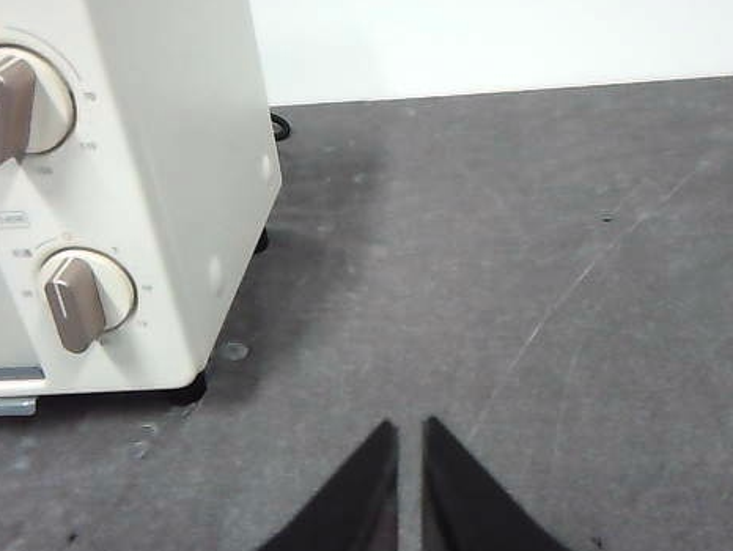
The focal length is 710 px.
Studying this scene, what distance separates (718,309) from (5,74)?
1.078 ft

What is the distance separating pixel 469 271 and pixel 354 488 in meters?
0.326

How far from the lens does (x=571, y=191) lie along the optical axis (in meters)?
0.492

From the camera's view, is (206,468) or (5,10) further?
(206,468)

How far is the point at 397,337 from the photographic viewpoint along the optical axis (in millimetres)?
364

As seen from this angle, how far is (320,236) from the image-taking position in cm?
46.8

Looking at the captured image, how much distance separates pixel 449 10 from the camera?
66.2 centimetres

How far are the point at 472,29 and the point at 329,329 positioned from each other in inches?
16.22

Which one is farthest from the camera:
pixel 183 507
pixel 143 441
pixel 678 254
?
pixel 678 254

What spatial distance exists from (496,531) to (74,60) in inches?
8.26

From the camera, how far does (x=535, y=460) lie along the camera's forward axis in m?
0.283

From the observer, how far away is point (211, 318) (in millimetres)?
319

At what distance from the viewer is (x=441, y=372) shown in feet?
1.104

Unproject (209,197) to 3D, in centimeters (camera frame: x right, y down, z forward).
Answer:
(-7.0, -3.5, 32.5)

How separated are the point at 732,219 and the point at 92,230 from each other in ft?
1.214

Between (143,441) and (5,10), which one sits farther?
(143,441)

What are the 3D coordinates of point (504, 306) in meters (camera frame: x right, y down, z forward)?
(0.074, 0.017, 0.378)

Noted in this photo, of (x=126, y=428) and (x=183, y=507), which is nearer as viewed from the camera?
(x=183, y=507)

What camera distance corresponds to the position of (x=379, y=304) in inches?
15.43

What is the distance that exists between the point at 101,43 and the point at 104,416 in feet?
0.576

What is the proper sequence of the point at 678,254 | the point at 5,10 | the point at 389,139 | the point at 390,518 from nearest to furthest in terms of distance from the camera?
the point at 390,518
the point at 5,10
the point at 678,254
the point at 389,139

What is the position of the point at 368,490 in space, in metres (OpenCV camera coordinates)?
(0.000, 0.028, 0.094)

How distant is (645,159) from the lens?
0.525 metres
